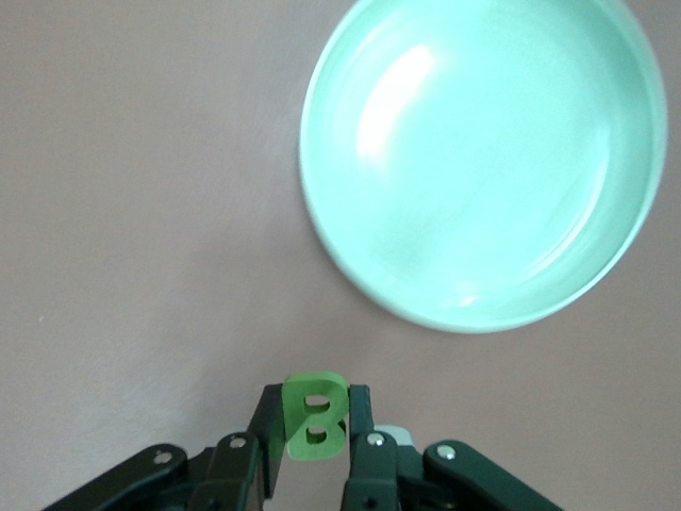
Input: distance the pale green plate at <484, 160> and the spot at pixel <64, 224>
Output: 24.7 centimeters
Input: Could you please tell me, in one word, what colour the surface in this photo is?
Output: Grey
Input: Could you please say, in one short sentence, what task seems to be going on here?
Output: The gripper seems to be moving a green figure 8, perhaps to put it on the pale green plate.
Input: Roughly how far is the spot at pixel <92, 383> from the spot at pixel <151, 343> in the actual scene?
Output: 4.4 centimeters
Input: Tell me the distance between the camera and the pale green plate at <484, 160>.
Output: 24.3 centimeters
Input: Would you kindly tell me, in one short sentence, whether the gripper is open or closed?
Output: The gripper is closed around a green object shaped like an 8.
